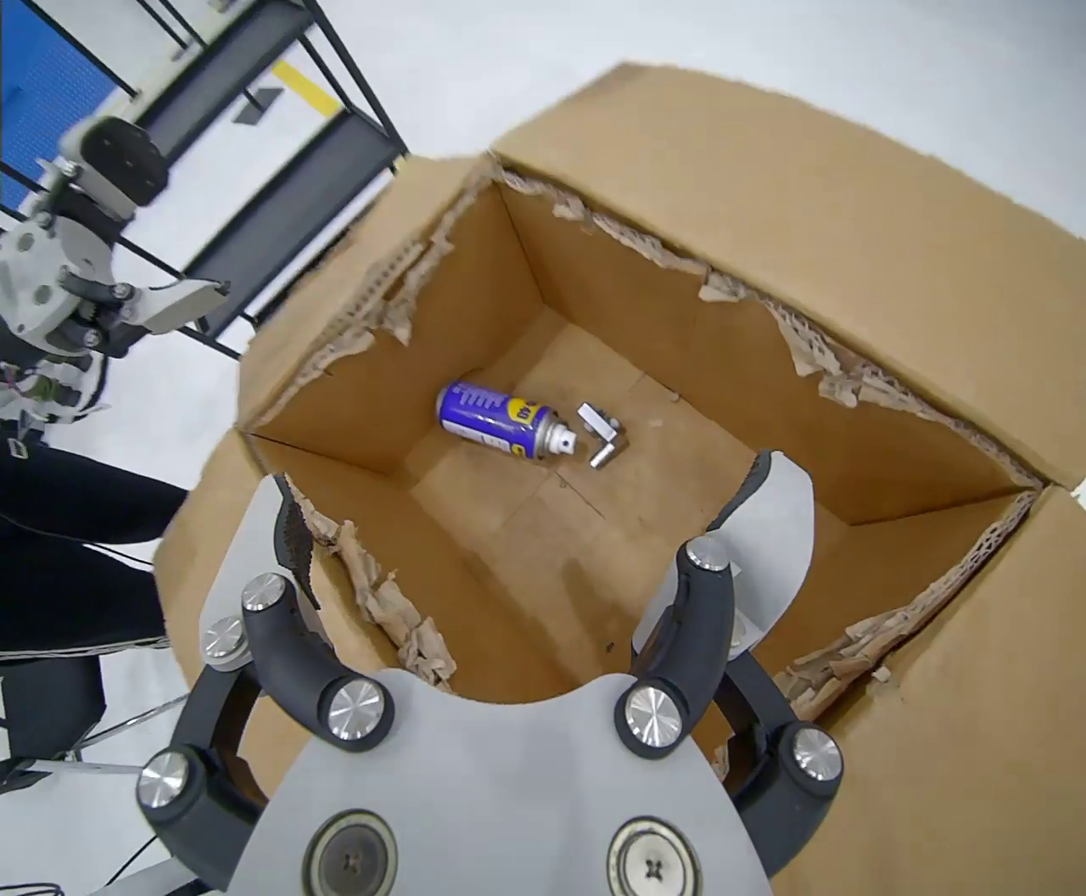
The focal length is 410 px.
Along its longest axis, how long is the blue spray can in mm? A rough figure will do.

116 mm

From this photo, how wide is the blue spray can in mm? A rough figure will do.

41 mm

